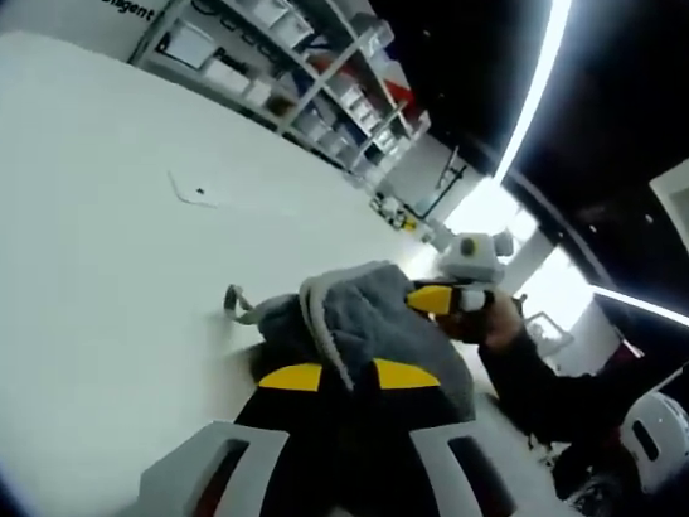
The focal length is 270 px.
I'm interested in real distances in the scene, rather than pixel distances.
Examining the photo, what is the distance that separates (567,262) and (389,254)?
6257 millimetres

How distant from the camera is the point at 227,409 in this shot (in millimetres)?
115

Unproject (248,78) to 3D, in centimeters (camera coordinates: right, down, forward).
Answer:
(-89.4, -164.6, 194.9)

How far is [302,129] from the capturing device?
9.254 feet

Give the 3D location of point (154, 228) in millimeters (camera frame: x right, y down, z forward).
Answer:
(-147, -21, 167)

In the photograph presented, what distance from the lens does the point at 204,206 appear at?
9.62 inches

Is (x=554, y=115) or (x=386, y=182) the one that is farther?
(x=386, y=182)

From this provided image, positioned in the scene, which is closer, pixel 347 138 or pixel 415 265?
pixel 415 265

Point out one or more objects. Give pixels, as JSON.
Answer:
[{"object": "white table", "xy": [88, 220]}, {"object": "grey towel", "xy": [359, 302]}]

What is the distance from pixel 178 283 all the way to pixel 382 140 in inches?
159.67

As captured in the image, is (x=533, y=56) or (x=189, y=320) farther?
(x=533, y=56)

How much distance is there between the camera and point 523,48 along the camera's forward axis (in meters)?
1.52

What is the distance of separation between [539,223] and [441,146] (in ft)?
9.80

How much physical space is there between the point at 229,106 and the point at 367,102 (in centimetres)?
163.0

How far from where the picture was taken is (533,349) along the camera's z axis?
0.34 metres

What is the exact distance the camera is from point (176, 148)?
0.944 ft

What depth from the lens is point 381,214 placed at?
3.927 ft

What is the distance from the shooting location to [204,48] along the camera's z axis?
1320 mm
